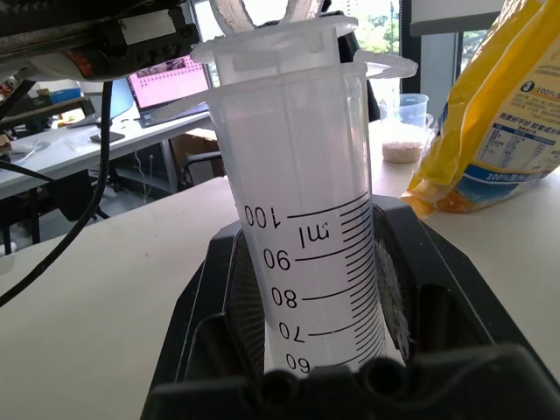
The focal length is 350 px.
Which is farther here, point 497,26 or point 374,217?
point 497,26

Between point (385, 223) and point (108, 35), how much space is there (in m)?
0.12

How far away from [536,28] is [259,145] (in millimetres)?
299

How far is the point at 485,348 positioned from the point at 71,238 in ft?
0.70

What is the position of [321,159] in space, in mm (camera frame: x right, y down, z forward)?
(9, -10, 69)

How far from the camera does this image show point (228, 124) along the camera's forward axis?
2.81 inches

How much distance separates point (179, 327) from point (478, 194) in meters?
0.38

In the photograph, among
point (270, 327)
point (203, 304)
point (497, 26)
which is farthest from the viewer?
point (497, 26)

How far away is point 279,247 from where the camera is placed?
0.07 meters

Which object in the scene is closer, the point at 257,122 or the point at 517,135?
the point at 257,122

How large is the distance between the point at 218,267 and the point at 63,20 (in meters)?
0.10

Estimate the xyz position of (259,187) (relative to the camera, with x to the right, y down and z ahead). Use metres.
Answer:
(-0.003, -0.005, 0.073)

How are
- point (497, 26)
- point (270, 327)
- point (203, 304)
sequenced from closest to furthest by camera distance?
point (203, 304) → point (270, 327) → point (497, 26)

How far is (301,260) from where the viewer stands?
0.246 feet

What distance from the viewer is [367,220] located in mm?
78

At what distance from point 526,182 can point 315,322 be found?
38.6cm

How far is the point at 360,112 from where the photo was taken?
0.07 metres

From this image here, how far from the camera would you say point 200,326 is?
6.2cm

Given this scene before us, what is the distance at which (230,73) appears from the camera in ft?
0.23

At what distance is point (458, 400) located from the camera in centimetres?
5.1

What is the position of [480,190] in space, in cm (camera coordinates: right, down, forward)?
(21.5, -2.1, 35.9)

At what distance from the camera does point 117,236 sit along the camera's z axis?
0.41m

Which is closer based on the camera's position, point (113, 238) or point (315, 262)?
point (315, 262)
